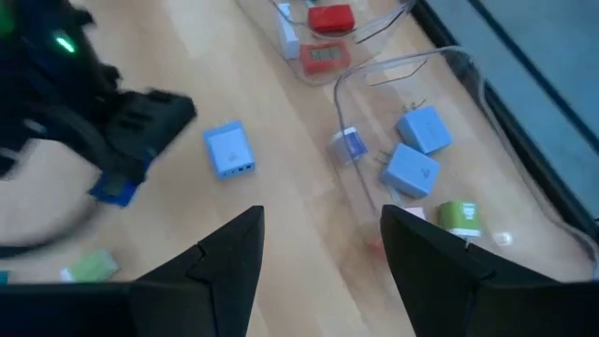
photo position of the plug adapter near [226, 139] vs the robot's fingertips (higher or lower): higher
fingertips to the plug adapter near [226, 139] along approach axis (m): 0.24
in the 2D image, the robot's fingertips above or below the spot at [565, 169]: below
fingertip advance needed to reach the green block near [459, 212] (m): 0.20
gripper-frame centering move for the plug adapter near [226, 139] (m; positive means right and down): -0.09, +0.04
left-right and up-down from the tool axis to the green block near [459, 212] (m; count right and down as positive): +0.17, +0.11
